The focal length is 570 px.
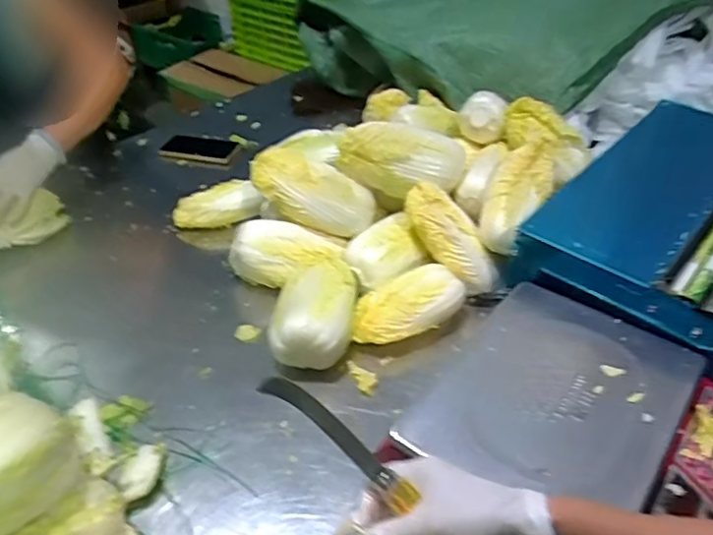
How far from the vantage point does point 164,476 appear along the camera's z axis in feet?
2.095

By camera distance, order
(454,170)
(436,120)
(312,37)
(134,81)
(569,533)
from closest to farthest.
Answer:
(569,533) → (454,170) → (436,120) → (312,37) → (134,81)

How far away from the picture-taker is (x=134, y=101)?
2.424m

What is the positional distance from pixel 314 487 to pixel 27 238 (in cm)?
65.6

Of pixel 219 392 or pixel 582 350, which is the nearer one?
pixel 582 350

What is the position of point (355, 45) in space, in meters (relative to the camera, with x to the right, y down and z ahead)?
(-0.002, -0.469, 1.200)

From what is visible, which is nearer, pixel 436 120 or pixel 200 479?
pixel 200 479

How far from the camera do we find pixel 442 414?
0.574m

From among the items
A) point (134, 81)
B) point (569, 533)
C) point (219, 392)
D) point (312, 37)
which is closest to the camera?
point (569, 533)

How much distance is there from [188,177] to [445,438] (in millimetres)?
802

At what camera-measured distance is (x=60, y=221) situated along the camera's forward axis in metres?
0.998

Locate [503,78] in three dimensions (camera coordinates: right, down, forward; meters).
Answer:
(0.282, -0.364, 1.091)

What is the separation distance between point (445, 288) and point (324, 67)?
75.5 cm

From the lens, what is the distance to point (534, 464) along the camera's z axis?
529mm

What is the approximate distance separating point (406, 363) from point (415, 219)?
20.6cm

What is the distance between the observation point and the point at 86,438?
67.2cm

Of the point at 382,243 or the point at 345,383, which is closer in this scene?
the point at 345,383

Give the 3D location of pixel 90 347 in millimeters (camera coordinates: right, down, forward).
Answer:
(-372, 112, 795)

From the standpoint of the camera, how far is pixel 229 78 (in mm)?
2011

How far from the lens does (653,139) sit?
973 mm

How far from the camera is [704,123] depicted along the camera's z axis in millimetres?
922

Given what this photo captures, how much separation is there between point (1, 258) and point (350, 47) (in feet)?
2.591

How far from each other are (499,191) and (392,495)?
20.23 inches
